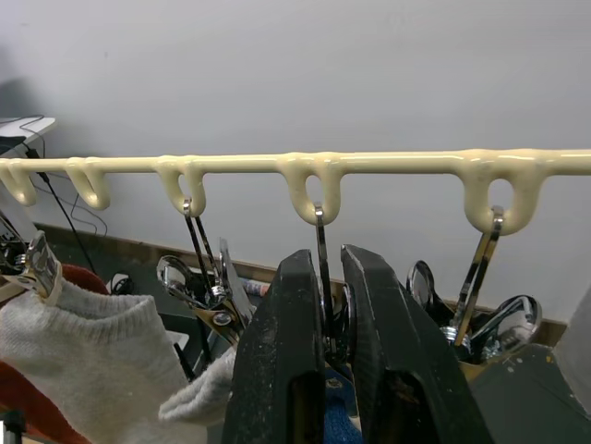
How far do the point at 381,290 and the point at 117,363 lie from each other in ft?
0.799

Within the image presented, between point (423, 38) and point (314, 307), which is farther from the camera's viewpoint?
point (423, 38)

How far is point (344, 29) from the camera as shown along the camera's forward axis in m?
0.709

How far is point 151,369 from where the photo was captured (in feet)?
0.879

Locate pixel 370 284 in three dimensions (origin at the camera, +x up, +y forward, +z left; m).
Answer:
(-0.013, 0.077, -0.017)

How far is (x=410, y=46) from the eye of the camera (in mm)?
689

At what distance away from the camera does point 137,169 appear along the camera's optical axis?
0.123m

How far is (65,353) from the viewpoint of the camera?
0.238m

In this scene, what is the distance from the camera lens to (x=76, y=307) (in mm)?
235

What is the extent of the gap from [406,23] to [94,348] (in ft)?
2.349

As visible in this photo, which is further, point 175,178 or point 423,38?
point 423,38

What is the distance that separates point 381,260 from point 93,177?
11.2 centimetres

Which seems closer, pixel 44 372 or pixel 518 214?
pixel 518 214

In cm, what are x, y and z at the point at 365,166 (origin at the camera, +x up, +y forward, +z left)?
(1.5, 10.2, -2.1)

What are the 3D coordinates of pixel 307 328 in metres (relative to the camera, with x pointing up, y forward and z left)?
(-0.019, 0.065, -0.003)

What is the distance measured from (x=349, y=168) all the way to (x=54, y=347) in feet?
0.771

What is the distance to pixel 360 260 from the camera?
8.7 cm

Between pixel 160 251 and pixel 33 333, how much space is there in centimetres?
113.0

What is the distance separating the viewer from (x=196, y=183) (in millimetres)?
109

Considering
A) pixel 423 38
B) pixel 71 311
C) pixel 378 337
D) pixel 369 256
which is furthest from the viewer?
pixel 423 38

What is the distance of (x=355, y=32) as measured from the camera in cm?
70.7

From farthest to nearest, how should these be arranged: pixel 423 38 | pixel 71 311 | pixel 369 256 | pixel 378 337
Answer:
pixel 423 38
pixel 71 311
pixel 369 256
pixel 378 337
